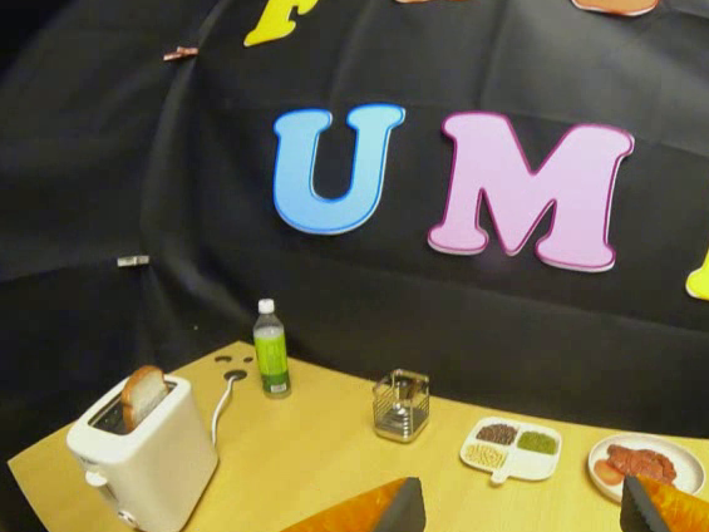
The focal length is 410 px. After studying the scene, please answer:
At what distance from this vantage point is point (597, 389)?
26.39 inches

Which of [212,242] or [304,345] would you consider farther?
[212,242]

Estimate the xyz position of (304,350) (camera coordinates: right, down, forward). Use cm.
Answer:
(-13.6, 23.3, 102.4)

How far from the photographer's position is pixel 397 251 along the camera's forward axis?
0.846 metres

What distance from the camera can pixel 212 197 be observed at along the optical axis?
112.9cm

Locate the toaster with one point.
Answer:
(144,456)

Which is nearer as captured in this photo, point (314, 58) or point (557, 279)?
point (557, 279)

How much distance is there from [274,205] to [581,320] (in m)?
0.763

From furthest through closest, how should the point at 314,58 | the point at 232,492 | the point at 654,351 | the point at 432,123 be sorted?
the point at 314,58 → the point at 432,123 → the point at 654,351 → the point at 232,492

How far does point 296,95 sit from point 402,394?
0.810m

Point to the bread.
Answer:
(142, 395)

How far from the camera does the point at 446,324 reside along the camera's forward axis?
81.5 centimetres

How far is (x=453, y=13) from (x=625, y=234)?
65.5cm

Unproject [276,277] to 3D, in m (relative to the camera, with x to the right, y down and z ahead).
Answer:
(-0.199, 0.029, 1.032)

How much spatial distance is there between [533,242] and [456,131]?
29.3cm

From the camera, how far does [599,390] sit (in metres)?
0.668

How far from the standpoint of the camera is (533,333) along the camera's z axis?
72.3 cm

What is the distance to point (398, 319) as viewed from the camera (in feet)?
2.849

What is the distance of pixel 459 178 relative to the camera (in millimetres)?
754
